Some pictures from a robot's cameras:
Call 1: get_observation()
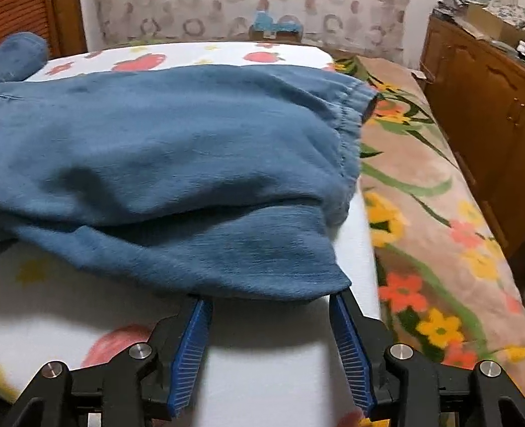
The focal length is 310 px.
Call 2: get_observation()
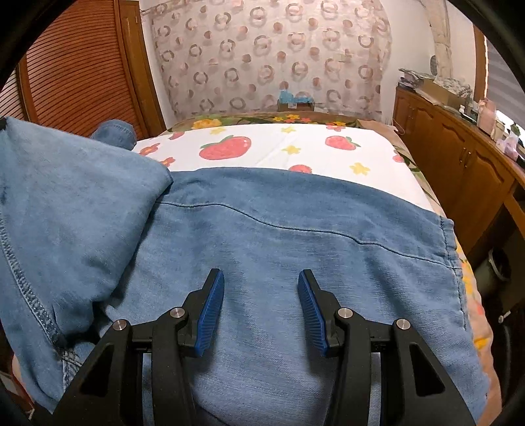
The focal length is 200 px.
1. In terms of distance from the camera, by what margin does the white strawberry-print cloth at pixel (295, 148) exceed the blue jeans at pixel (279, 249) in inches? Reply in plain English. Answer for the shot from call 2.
About 5.1 inches.
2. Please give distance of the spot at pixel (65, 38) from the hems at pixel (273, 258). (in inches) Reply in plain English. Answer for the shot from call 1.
My estimate is 68.7 inches.
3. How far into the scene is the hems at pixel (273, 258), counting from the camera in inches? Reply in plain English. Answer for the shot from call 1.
4.4 inches from the camera.
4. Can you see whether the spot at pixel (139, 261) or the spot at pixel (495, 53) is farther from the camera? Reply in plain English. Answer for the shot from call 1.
Looks like the spot at pixel (495, 53).
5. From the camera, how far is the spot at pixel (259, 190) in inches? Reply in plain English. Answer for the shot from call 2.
Close to 7.4 inches.
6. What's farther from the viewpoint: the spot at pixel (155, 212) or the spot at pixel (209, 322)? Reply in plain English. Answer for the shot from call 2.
The spot at pixel (155, 212) is the farther one.
